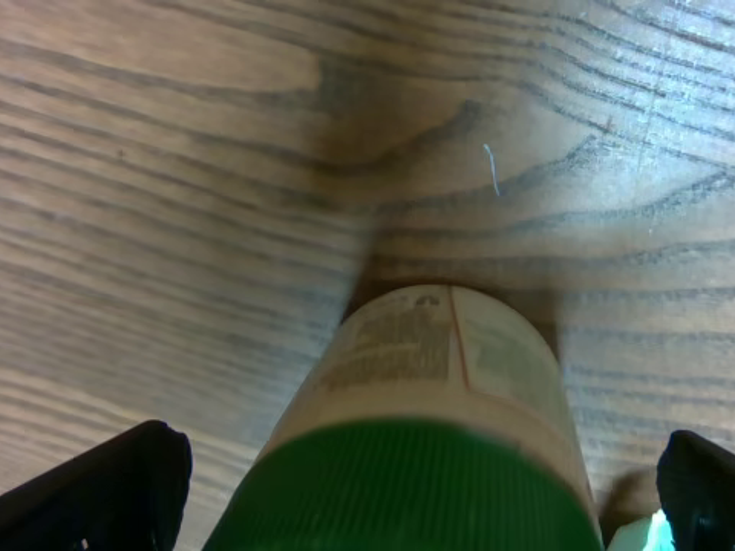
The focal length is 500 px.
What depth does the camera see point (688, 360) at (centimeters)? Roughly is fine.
12cm
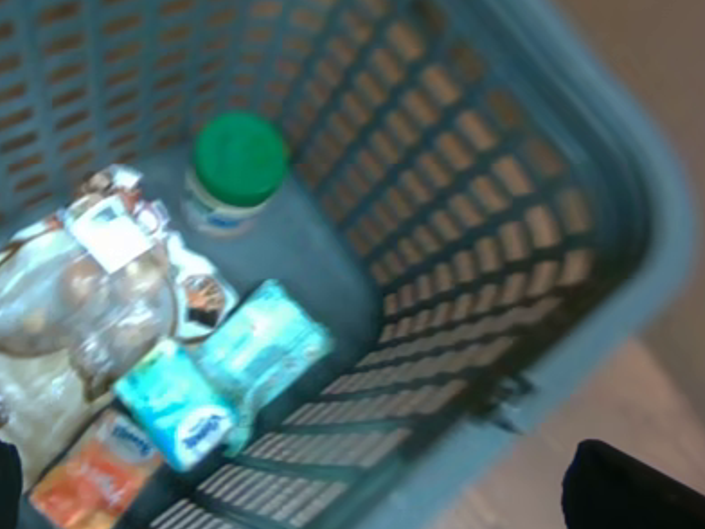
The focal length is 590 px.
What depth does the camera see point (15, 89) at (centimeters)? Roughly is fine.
30cm
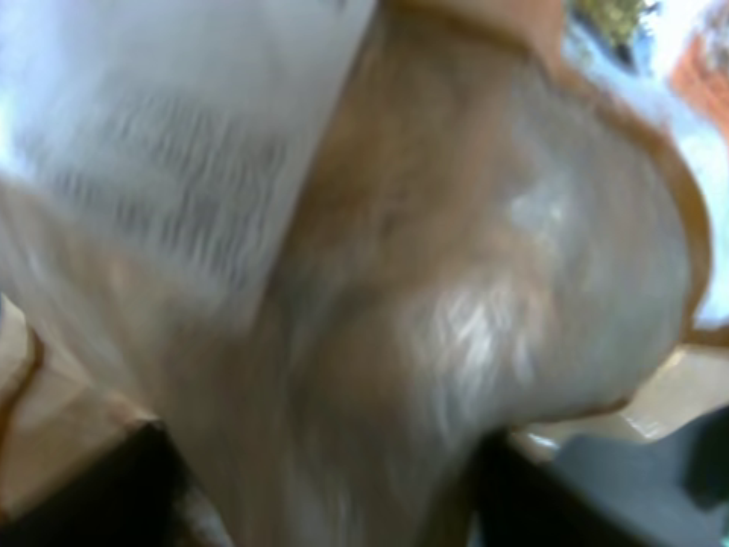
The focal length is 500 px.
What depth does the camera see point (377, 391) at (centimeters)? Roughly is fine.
8cm
